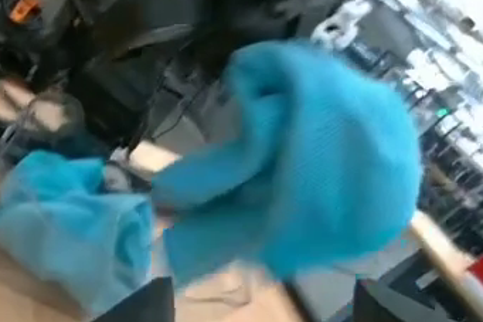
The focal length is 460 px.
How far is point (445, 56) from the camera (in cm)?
451.8
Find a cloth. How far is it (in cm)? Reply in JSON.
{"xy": [72, 231], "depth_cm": 37.7}
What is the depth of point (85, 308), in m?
0.404
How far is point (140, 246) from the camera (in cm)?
40.5
